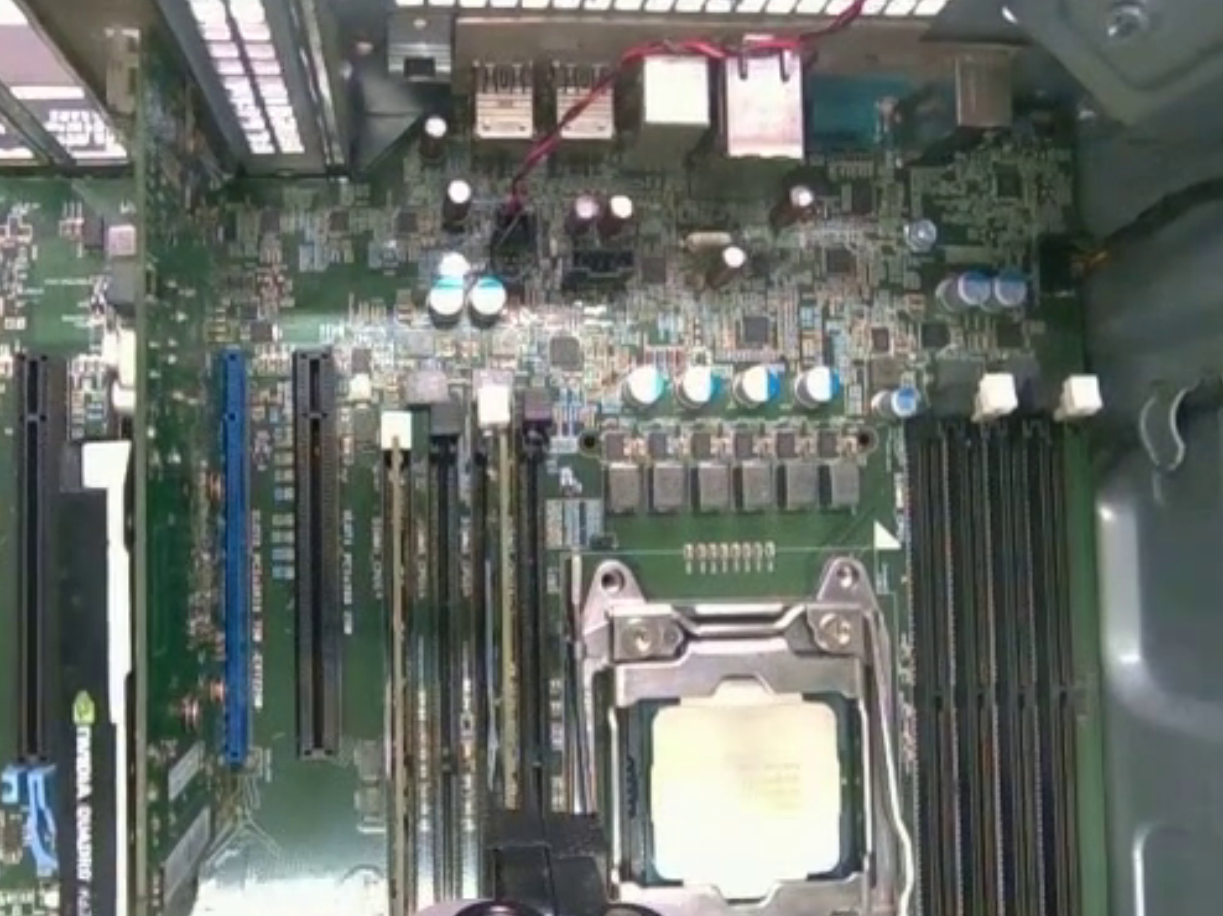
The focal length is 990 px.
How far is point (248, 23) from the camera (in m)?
0.160
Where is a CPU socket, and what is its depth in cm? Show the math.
Location: (738, 716)
Edges: (578, 757), (897, 747)
Apparent size = √((897 − 578)² + (757 − 747)²) = 319 px
Real size ≈ 7.4 cm
Depth = focal length × real size ÷ apparent size = 990 × 7.4 ÷ 319 = 23.0 cm
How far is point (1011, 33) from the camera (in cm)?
20.4
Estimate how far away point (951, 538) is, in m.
0.234
